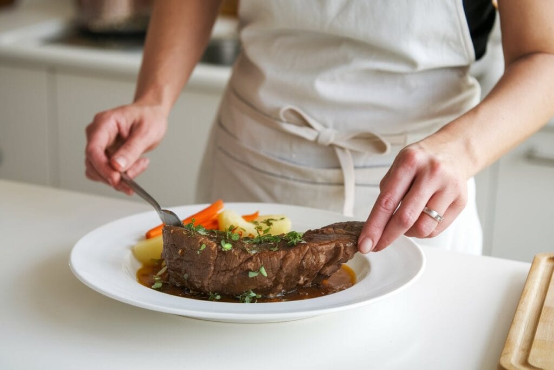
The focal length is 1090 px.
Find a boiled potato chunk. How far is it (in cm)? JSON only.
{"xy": [259, 222], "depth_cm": 97.1}
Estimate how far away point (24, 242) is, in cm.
99.9
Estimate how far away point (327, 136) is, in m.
1.079
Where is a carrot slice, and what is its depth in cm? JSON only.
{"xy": [196, 216], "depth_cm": 98.9}
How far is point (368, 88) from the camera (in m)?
1.072
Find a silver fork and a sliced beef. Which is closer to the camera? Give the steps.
Silver fork: at (148, 199), depth ≈ 96.9 cm
Sliced beef: at (256, 256), depth ≈ 85.5 cm
Comparison: 85.5 < 96.9
Closer: sliced beef
